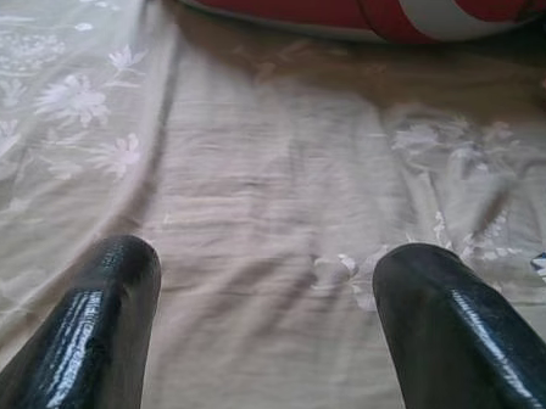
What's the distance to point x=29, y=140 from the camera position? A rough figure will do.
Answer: about 481 millimetres
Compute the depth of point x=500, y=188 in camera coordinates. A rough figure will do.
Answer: about 586 millimetres
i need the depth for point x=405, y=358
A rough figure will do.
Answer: about 91 millimetres
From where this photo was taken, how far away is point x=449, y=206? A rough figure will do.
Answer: about 542 millimetres
